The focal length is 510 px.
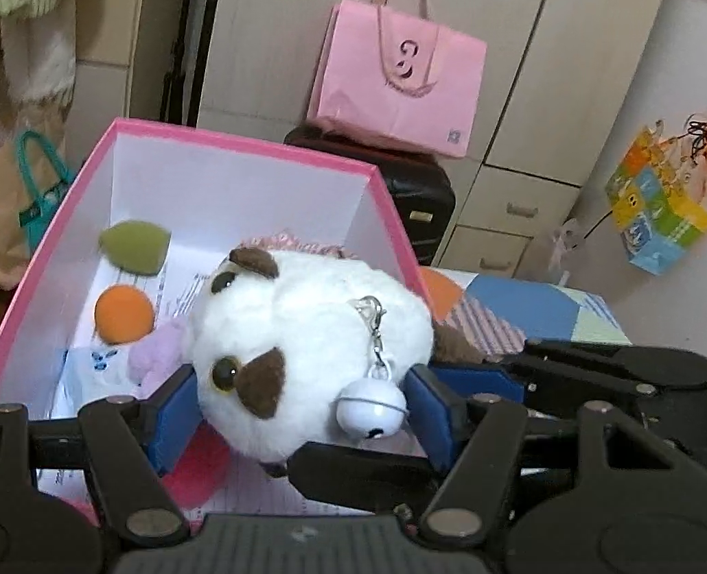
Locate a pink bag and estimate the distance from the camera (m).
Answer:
[399, 85], 0.928 m

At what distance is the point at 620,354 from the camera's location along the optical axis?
181 millimetres

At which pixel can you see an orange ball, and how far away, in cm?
(122,313), 29.4 cm

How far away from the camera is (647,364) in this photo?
0.169 meters

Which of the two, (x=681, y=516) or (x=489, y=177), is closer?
(x=681, y=516)

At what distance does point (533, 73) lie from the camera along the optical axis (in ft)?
3.524

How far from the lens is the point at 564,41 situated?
102.8 cm

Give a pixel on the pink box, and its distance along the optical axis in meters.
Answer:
[185,134], 0.346 meters

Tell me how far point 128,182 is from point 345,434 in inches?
12.01

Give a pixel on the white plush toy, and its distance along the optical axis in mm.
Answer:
(309,339), 141 mm

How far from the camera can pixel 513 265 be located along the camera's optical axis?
1.463 metres

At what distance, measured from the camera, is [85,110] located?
3.488 ft

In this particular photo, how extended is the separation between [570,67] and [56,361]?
47.87 inches

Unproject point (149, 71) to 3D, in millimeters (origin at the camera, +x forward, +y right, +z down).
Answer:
(1099, -490, -524)

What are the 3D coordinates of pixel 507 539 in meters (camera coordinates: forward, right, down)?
(0.059, 0.021, 0.033)

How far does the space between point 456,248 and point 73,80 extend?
1074 millimetres

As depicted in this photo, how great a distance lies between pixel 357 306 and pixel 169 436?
6.7 centimetres

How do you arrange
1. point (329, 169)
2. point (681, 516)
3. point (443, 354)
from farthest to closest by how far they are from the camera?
point (329, 169) > point (443, 354) > point (681, 516)

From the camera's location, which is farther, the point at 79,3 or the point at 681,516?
the point at 79,3

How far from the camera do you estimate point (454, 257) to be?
1410 millimetres

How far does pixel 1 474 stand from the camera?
6.1 centimetres
